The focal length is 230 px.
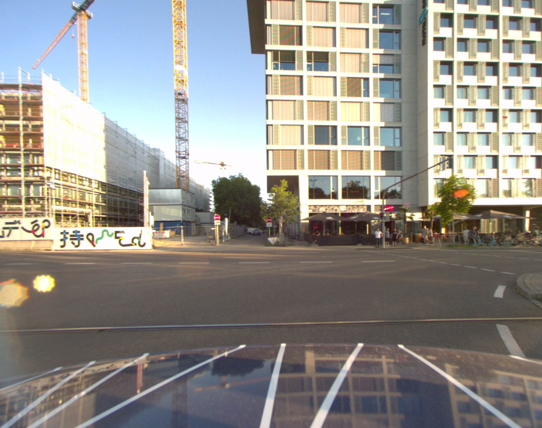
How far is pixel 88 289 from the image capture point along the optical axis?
6.85 metres

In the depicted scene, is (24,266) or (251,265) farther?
(24,266)

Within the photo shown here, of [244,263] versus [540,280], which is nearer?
[540,280]

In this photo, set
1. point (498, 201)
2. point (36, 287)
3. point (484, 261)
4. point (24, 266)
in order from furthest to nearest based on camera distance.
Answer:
point (498, 201), point (24, 266), point (484, 261), point (36, 287)

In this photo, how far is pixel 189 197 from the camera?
4462 cm

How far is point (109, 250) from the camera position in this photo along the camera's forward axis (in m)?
21.5

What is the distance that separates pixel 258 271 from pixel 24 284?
7.75 meters

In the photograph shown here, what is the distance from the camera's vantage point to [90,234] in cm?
2160

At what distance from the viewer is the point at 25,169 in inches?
1315

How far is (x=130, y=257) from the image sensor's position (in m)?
15.8

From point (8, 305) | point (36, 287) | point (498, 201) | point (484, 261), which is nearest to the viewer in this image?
point (8, 305)

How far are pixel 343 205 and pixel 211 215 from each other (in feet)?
125

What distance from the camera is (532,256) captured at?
12159mm

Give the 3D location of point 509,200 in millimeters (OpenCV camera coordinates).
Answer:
(29206, -1661, 26393)

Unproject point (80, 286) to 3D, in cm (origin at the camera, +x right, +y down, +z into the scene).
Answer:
(-587, 227, 730)

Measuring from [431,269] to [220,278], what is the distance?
27.2 ft

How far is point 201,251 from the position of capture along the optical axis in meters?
20.0

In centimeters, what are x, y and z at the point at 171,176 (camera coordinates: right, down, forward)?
(-2882, -1074, 6979)

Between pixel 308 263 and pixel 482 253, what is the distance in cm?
1337

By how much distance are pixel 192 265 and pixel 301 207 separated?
738 inches

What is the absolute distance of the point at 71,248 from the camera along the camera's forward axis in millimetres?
21570

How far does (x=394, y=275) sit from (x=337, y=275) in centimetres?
203

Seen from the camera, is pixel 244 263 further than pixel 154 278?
Yes
